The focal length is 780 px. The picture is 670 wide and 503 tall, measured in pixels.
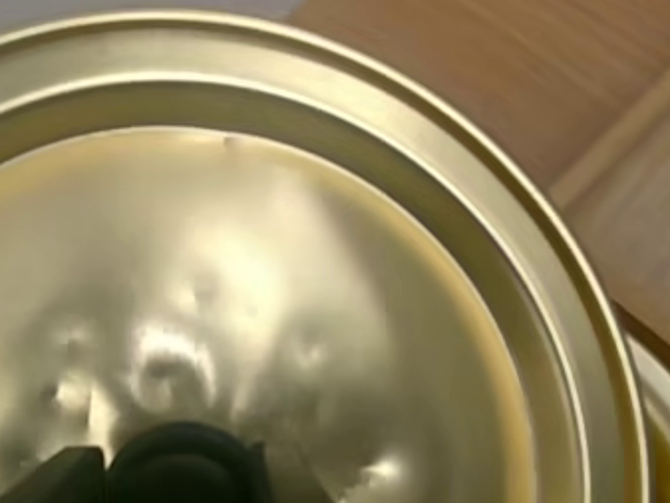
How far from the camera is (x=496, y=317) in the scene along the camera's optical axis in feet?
0.51

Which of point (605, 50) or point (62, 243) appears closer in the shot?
point (62, 243)

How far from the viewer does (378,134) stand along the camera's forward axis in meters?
0.15

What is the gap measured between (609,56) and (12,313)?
0.26m

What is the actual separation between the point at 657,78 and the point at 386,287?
213 mm

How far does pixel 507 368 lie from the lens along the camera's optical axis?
15.4 centimetres

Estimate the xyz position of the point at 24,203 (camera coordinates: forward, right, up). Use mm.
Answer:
(147, -60, 9)

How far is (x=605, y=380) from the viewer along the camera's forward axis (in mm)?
148

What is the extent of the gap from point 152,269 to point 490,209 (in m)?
0.07

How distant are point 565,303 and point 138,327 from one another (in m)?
0.08

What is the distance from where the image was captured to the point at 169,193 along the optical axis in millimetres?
151

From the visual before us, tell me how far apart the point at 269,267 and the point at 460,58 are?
0.21 metres

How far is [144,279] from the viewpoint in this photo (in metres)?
0.15

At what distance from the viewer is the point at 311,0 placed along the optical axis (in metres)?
0.36

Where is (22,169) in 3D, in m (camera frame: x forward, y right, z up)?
(0.148, -0.061, 0.016)

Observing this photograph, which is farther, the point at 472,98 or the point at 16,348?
the point at 472,98

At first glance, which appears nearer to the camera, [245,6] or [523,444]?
[523,444]

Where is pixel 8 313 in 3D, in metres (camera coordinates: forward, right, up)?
(0.143, -0.062, -0.012)

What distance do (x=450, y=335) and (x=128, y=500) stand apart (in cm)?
7.0

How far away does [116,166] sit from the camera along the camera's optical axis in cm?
15.1

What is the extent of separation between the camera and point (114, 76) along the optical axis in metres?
0.15
